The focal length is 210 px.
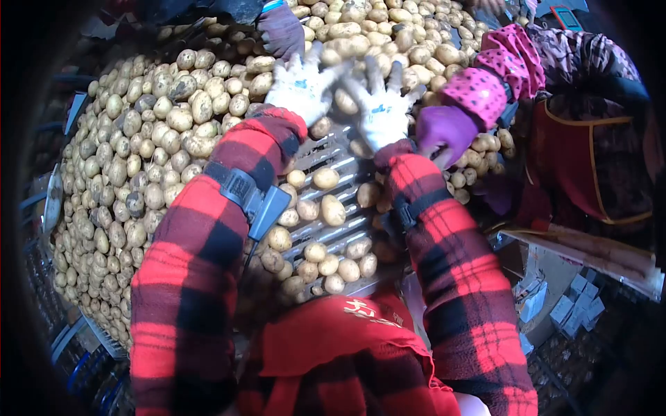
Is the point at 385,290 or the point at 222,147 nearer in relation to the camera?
the point at 222,147

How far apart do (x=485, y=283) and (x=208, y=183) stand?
1.027 ft

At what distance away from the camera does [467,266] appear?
0.206 meters

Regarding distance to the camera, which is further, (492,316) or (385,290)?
(385,290)

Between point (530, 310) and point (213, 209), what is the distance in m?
2.872

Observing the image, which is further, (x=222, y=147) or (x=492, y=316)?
(x=222, y=147)

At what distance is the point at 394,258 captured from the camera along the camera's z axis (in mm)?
462

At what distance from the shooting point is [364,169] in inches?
16.63

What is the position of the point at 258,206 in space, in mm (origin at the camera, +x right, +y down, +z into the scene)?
(-103, -16, 238)

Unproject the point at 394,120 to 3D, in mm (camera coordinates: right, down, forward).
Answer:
(83, -169, 325)

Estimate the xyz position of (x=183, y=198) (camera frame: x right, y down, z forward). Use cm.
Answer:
(-16.5, -2.3, 17.2)

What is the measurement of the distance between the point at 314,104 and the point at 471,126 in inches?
9.55

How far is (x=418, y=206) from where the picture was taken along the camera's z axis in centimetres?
27.6

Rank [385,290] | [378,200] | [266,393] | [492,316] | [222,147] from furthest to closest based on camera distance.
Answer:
[385,290]
[378,200]
[222,147]
[492,316]
[266,393]

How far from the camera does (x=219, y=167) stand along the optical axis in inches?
7.97

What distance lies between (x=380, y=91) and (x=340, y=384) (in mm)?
387

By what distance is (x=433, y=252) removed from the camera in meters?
0.244

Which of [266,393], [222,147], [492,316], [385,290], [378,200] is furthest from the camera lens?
[385,290]

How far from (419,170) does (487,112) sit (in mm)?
149

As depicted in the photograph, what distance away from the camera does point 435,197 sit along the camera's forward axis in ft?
0.900

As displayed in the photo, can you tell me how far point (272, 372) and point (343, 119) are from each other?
417 millimetres

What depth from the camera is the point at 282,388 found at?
5.16 inches

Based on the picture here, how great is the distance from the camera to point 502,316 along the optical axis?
159 mm
